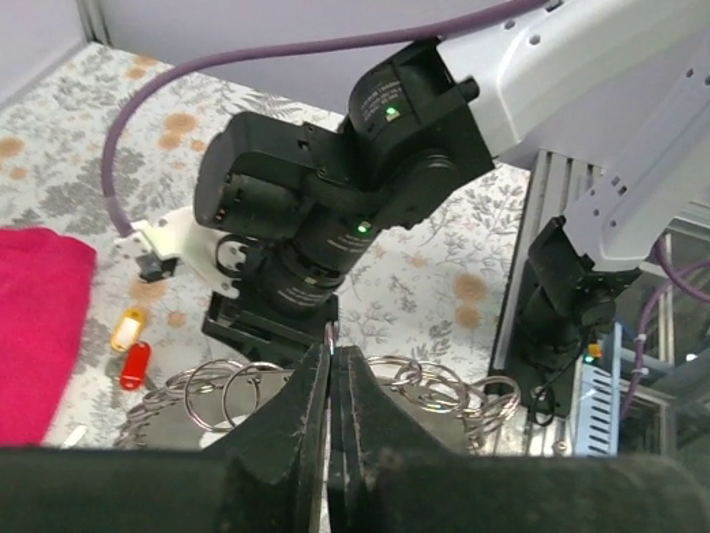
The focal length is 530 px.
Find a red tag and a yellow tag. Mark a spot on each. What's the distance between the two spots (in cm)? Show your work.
Red tag: at (134, 372), depth ~ 49.9 cm
Yellow tag: at (134, 321), depth ~ 53.3 cm
Offset across the image ~ 4.9 cm
Depth offset = 53.3 - 49.9 = 3.4 cm
Distance = sqrt(offset across the image**2 + depth offset**2) = sqrt(4.9**2 + 3.4**2) = 6.0 cm
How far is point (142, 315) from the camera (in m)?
0.544
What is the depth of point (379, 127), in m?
0.289
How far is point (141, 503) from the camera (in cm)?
3.1
